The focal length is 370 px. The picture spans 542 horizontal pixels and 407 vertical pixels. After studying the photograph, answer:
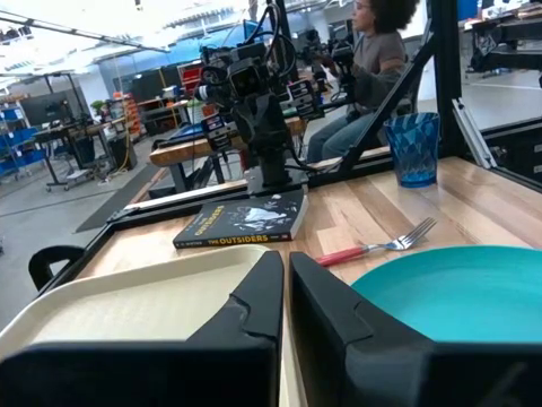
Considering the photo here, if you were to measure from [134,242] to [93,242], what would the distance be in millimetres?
83

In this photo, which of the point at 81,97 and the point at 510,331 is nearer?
the point at 510,331

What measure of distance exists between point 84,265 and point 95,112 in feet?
17.134

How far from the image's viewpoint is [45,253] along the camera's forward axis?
625 mm

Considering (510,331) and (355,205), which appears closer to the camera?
(510,331)

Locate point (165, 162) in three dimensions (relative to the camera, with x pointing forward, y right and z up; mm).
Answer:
(1779, -518, 202)

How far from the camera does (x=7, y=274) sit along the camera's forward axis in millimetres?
2983

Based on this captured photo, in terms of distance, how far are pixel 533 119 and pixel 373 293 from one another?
675 mm

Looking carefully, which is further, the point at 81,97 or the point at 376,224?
the point at 81,97

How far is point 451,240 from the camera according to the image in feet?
1.516

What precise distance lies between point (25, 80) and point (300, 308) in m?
6.166

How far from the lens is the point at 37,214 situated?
14.975 feet

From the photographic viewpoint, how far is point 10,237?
3859 mm

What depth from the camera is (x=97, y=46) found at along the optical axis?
4.933 metres

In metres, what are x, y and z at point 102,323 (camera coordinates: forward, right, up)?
(0.455, -0.215, -0.153)

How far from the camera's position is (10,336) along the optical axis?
1.445 ft

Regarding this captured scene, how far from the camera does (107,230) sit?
76.2 centimetres

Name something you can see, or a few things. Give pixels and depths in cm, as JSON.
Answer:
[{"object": "table", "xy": [506, 215], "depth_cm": 48.8}]
